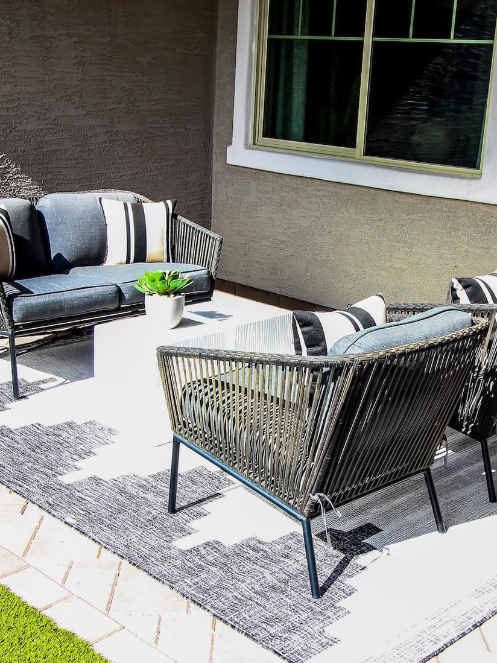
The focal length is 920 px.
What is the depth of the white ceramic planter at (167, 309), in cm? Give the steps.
Opposite edges: (144, 306), (184, 306)
Actual span ≈ 21.2 cm
Span in the image = 184 − 144 = 40 px
Depth = focal length × actual span ÷ span in the image = 920 × 21.2 ÷ 40 = 487.6 cm
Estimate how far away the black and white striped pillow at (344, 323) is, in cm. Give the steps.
Opposite edges: (293, 336), (386, 317)
Actual span ≈ 37.3 cm
Span in the image = √((386 − 293)² + (336 − 317)²) = 95 px
Depth = focal length × actual span ÷ span in the image = 920 × 37.3 ÷ 95 = 361.2 cm
